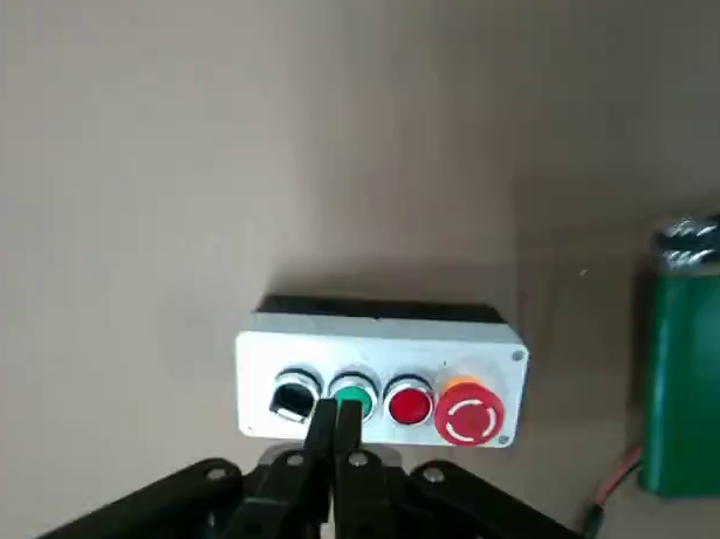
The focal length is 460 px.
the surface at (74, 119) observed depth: 29.1 centimeters
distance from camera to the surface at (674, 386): 27.0 centimeters
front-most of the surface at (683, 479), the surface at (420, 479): the surface at (420, 479)
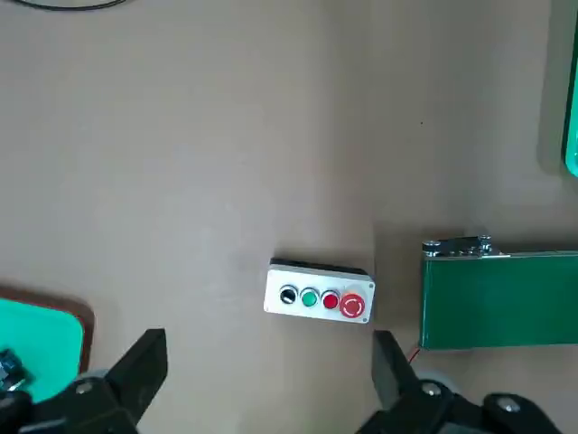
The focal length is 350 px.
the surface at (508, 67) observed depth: 56.0 centimeters
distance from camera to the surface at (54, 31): 54.3 centimeters
